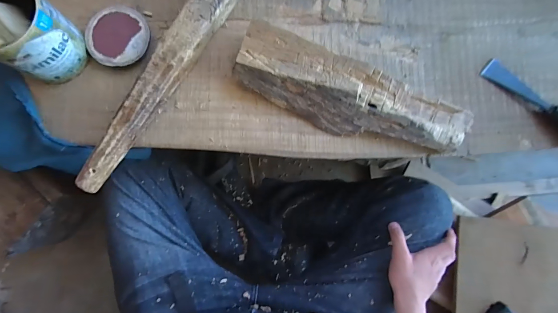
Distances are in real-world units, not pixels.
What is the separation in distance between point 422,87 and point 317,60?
190 millimetres

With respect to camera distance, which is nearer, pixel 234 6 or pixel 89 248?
pixel 234 6

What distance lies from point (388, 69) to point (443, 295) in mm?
563

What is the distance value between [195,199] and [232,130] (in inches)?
8.03

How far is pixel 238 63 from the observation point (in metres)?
0.400

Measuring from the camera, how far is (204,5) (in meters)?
0.399

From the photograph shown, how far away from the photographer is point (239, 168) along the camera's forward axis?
74.2 centimetres

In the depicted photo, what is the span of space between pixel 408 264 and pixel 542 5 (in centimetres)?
50.0

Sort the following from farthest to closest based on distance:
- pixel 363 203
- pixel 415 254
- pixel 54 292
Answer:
pixel 54 292
pixel 363 203
pixel 415 254

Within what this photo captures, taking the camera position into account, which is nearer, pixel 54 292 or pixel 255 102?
pixel 255 102

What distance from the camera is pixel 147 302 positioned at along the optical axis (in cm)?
44.6

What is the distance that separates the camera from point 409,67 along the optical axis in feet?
1.559

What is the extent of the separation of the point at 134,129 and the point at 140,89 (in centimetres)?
5.7

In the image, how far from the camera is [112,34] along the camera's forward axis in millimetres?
411

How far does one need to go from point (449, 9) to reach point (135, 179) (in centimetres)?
61.9

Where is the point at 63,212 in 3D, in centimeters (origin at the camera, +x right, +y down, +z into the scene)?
(-45.8, 11.8, 58.7)

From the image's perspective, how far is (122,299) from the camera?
0.465 metres

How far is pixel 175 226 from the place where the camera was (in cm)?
50.2

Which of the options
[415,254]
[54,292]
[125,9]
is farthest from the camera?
[54,292]

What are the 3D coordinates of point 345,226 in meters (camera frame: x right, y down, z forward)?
(0.125, 0.132, 0.558)

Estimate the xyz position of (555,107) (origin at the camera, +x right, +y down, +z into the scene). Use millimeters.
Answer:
(434, -78, 472)

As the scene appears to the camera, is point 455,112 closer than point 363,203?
Yes

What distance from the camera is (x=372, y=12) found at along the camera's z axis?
0.477m
